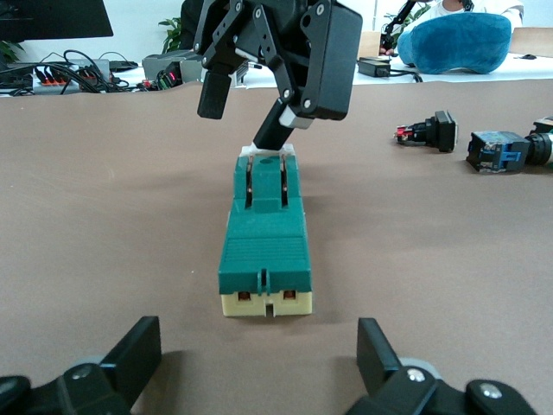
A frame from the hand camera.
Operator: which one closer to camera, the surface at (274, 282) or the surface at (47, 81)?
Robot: surface at (274, 282)
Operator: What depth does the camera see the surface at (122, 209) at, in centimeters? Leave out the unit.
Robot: 26.5
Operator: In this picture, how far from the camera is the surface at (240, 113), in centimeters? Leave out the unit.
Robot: 52.6
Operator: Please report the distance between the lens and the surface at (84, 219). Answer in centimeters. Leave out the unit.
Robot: 25.4
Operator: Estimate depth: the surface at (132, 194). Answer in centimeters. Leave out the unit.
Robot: 29.0
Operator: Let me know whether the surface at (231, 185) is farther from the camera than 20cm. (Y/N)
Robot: Y
